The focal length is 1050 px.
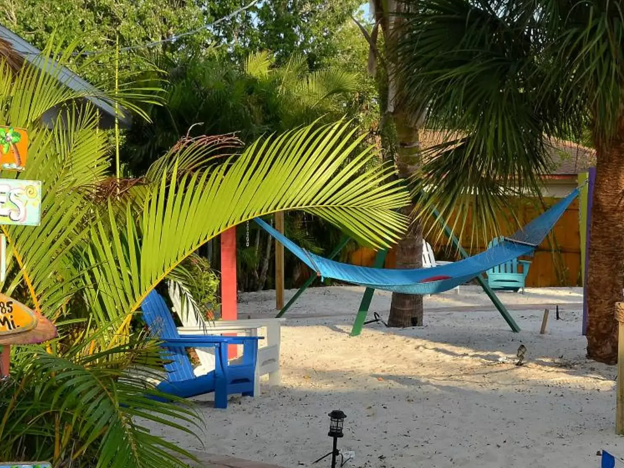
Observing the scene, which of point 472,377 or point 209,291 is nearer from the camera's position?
point 472,377

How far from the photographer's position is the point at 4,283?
3.72m

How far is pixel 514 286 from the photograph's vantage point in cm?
1464

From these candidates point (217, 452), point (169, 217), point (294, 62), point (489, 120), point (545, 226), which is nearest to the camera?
point (169, 217)

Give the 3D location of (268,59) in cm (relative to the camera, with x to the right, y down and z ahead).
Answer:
(-77, -310, 1859)

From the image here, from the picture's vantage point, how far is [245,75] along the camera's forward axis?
16.8 meters

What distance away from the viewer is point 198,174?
3.62 m

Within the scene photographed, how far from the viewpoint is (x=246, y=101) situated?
1672cm

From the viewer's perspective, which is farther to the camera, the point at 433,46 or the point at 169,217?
the point at 433,46

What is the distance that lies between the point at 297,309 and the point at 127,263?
11561 mm

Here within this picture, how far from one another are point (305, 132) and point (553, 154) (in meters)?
15.0

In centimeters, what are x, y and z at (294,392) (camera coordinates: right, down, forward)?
(-13, 124, 823)

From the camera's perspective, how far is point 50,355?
330 centimetres

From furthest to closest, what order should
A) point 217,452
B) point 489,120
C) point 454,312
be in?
point 454,312, point 489,120, point 217,452

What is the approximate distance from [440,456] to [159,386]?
7.46 ft

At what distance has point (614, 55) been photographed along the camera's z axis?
24.6ft

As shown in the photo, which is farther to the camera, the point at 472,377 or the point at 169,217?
the point at 472,377

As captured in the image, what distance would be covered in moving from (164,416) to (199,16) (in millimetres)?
24661

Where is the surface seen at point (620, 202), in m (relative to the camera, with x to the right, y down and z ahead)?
(2.53, -0.26, 8.56)

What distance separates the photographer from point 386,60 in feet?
34.1

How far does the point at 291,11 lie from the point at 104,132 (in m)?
27.5

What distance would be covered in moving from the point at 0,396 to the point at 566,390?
536cm

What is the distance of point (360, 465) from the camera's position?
19.5ft
